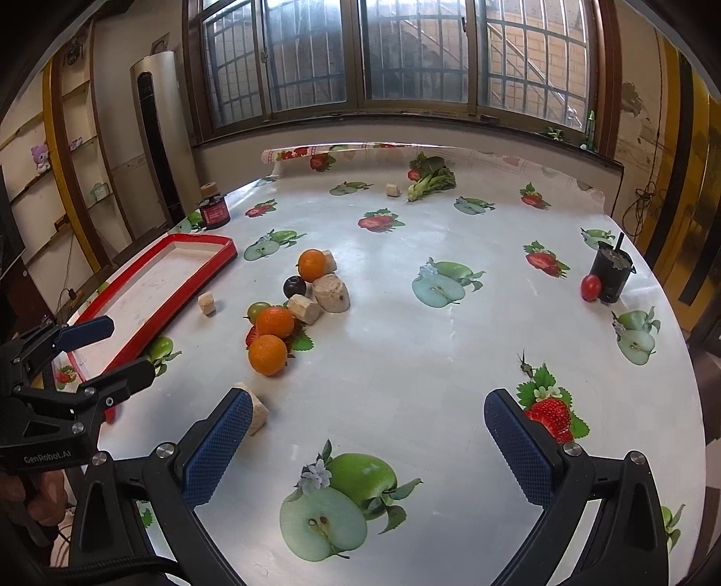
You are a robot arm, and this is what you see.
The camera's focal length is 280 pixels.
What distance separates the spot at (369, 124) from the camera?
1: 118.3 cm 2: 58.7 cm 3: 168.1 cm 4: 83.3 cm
1
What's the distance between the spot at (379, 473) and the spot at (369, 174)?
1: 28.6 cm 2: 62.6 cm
2
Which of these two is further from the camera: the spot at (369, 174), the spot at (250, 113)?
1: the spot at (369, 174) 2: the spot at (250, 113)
2
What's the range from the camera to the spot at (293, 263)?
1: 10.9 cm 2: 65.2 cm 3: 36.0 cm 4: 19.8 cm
3
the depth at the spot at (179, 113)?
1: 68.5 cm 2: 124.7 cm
2
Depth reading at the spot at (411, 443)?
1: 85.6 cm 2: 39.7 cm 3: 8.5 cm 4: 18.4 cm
4
